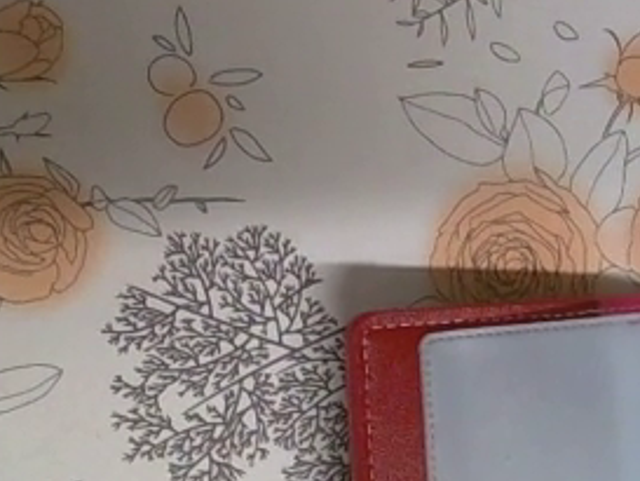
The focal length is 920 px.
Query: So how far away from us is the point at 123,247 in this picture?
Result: 18.6 cm
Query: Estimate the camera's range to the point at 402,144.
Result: 20.1 cm
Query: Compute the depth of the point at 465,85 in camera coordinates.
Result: 20.5 cm
